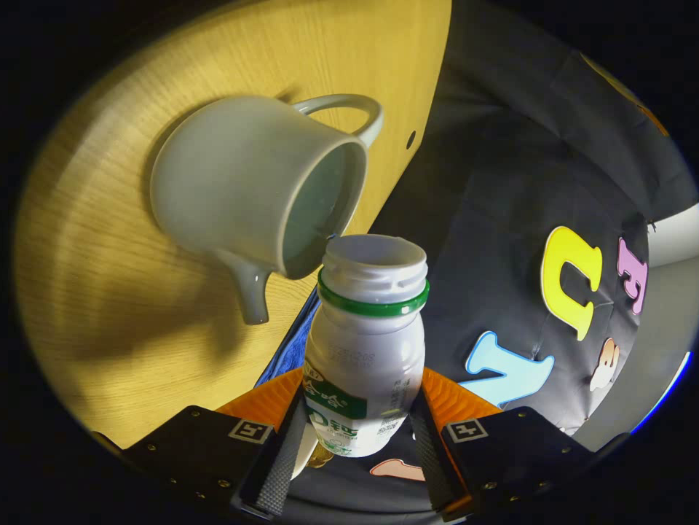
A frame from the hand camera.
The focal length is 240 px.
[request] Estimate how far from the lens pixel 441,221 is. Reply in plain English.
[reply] 57.4 cm from the camera.
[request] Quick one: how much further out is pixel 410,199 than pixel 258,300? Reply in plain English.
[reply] Looks like 53.5 cm.
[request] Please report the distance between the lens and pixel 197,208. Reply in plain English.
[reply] It's about 6.6 cm away.
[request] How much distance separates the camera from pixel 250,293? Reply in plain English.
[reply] 8.2 cm.
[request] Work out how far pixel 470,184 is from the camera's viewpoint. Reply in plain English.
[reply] The depth is 59.7 cm.
